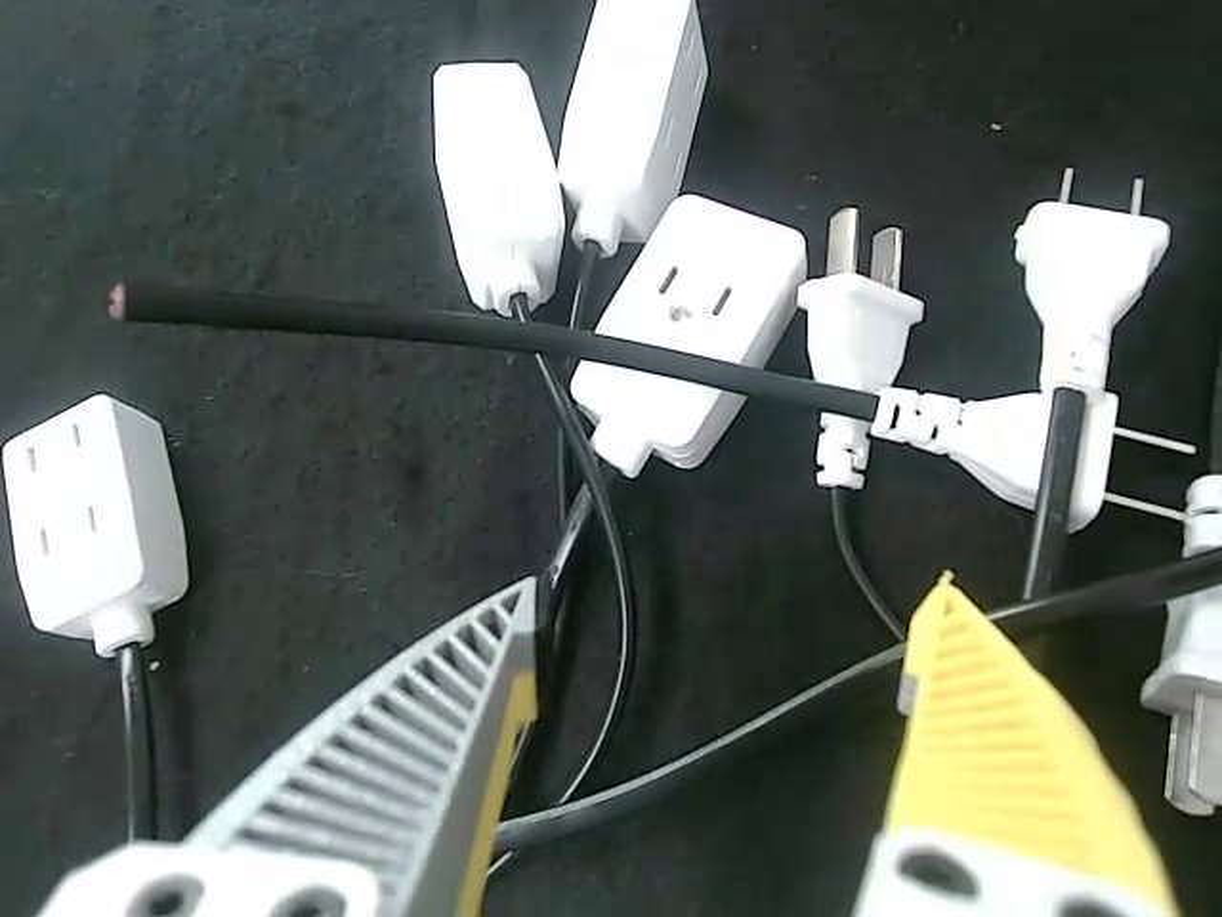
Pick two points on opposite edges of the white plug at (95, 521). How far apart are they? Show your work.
Real size ~ 5.5 cm
Endpoints: (76, 405), (116, 648)
Apparent size = sqrt((116 - 76)**2 + (648 - 405)**2) = 246 px
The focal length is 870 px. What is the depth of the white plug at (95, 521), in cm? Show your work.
Distance from the camera = focal length * real size / apparent size = 870 * 5.5 / 246 = 19.5 cm
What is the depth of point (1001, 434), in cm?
14.9
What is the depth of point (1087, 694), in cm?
14.6
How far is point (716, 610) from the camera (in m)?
0.17
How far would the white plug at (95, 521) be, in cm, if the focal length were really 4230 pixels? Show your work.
Distance from the camera = focal length * real size / apparent size = 4230 * 5.5 / 246 = 94.6 cm
